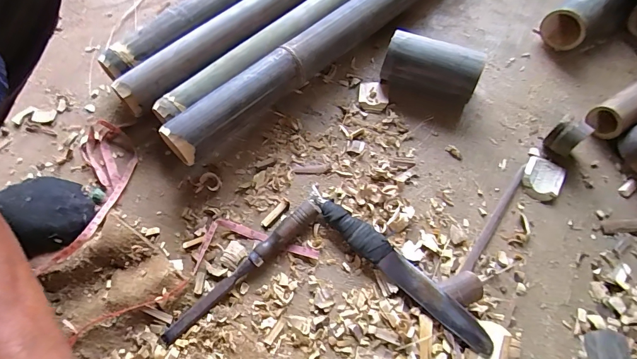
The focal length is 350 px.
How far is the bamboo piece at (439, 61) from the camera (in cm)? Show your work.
Edge pixels: (385, 54), (479, 79)
Real size across the line of sight ≈ 15.0 cm
Apparent size = √((479 − 385)² + (79 − 54)²) = 97 px
Depth = focal length × real size ÷ apparent size = 350 × 15.0 ÷ 97 = 54.1 cm
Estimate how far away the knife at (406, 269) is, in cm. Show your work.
Edge pixels: (320, 202), (493, 349)
Real size across the line of sight ≈ 28.7 cm
Apparent size = √((493 − 320)² + (349 − 202)²) = 227 px
Depth = focal length × real size ÷ apparent size = 350 × 28.7 ÷ 227 = 44.3 cm
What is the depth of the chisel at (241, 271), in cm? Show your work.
Edge pixels: (166, 344), (316, 204)
Real size across the line of sight ≈ 25.8 cm
Apparent size = √((316 − 166)² + (344 − 204)²) = 205 px
Depth = focal length × real size ÷ apparent size = 350 × 25.8 ÷ 205 = 44.0 cm
